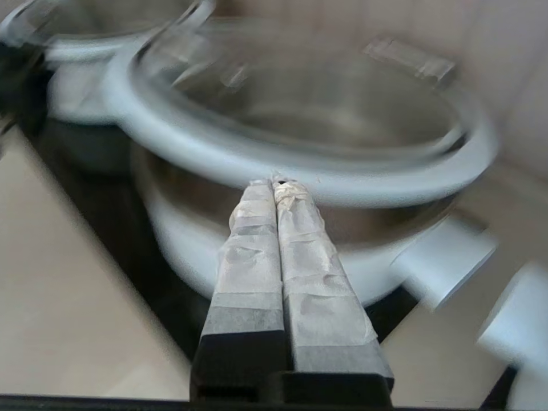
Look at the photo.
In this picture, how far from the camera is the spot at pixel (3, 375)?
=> 30.4 cm
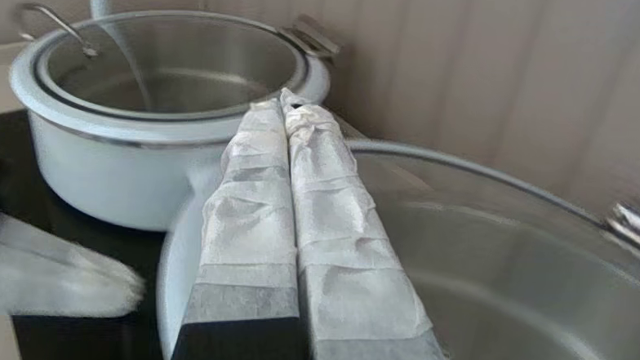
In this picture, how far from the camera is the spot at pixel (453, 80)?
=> 55.3 cm
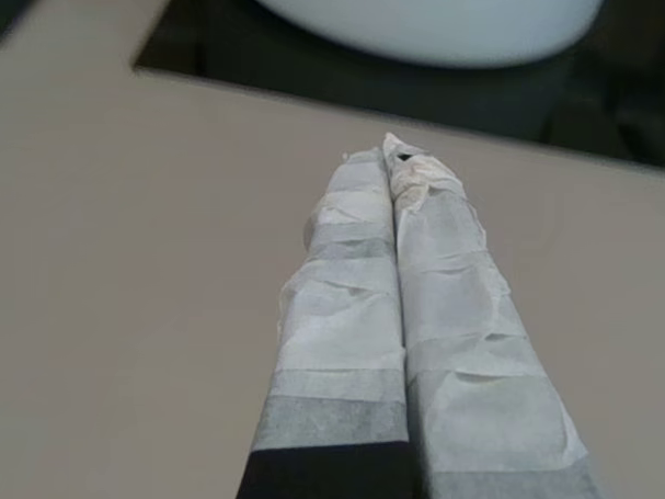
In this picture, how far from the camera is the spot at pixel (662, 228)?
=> 38.3 cm
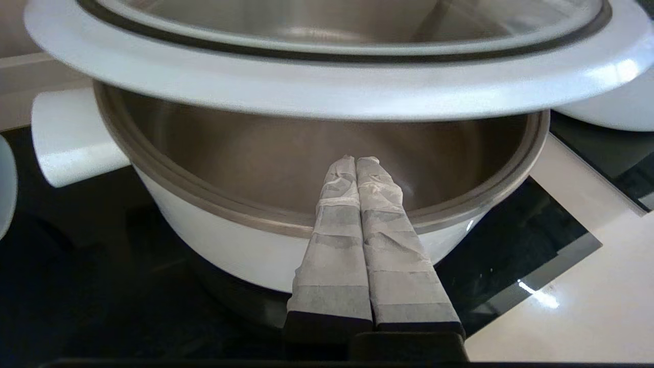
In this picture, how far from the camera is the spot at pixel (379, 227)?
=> 10.7 cm
